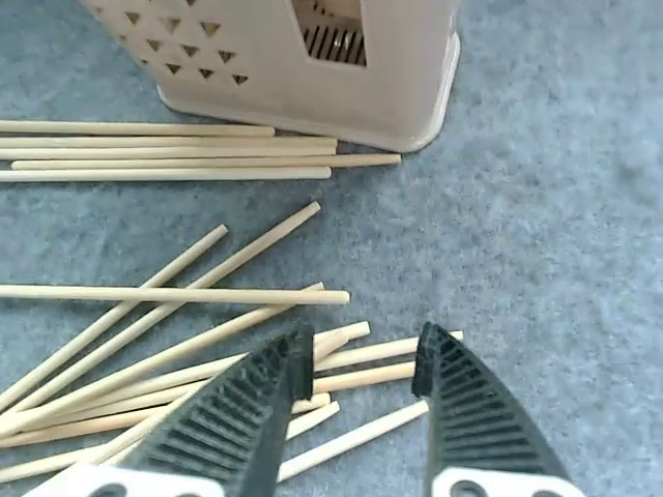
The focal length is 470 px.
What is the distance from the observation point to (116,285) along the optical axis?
0.215m

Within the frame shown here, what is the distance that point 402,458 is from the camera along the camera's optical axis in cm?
18.3

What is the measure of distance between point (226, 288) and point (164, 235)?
4.1 centimetres

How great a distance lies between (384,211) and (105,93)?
160 millimetres

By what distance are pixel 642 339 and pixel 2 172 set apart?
300 mm

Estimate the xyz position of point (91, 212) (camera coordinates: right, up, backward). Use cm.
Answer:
(-12.1, 1.7, -22.6)

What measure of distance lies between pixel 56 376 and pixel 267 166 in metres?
0.132

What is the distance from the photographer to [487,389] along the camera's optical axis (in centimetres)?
9.9

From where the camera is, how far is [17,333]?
8.46 inches

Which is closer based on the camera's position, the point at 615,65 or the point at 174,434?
the point at 174,434

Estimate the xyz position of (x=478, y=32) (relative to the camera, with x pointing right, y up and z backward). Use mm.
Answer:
(65, 105, -228)

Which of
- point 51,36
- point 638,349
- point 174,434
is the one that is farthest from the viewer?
point 51,36

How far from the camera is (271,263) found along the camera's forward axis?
0.687ft

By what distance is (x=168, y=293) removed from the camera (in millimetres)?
201

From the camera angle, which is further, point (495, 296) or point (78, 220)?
point (78, 220)

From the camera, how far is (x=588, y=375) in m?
0.182

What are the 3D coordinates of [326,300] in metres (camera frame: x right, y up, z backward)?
(-0.007, -0.021, -0.191)

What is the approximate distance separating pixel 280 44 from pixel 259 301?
0.328 feet

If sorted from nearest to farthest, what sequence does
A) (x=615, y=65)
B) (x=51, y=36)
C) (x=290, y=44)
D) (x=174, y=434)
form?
(x=174, y=434) → (x=290, y=44) → (x=615, y=65) → (x=51, y=36)

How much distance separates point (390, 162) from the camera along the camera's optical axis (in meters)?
0.211

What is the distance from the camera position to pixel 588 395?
18.0cm

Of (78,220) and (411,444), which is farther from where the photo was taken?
(78,220)

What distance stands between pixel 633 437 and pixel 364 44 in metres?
0.174
